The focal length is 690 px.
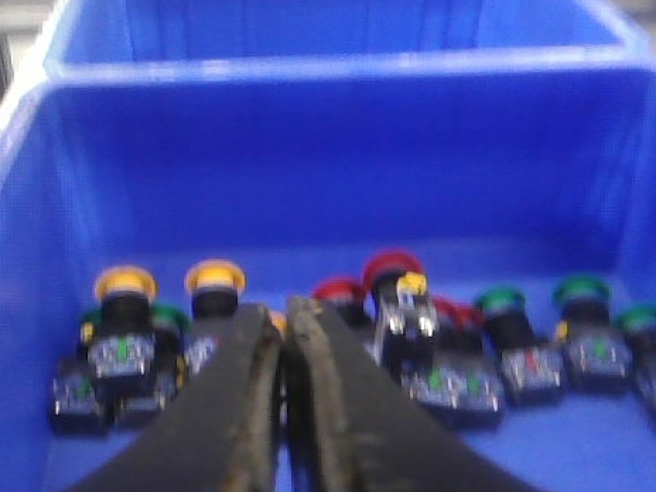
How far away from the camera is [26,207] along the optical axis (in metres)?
0.382

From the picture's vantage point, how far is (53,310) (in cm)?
42.8

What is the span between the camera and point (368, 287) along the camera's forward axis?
446 mm

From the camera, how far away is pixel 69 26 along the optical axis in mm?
513

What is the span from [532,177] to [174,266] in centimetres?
27.9

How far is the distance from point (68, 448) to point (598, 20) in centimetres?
48.2

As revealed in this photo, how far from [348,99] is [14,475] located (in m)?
0.297

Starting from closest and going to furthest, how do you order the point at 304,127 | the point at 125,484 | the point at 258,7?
the point at 125,484 < the point at 304,127 < the point at 258,7

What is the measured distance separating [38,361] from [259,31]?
1.605 feet

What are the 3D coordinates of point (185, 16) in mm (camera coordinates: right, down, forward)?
(-157, -255, 745)

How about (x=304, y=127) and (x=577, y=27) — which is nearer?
(x=304, y=127)

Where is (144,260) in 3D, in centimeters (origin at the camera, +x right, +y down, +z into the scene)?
(-14.2, 1.2, 53.4)

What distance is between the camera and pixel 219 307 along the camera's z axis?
0.424m

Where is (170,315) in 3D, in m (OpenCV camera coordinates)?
(-0.103, 0.046, 0.454)

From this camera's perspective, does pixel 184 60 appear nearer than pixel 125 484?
No

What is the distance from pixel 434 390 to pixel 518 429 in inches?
3.07

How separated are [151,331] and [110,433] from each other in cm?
6.5

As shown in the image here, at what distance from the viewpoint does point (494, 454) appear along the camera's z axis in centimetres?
43.0

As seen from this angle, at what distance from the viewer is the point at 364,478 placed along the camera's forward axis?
7.1cm

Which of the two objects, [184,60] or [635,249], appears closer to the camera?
[635,249]

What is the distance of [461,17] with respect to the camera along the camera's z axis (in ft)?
2.533

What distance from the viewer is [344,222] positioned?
0.538m

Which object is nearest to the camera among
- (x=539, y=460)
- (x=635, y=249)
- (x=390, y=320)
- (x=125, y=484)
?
(x=125, y=484)
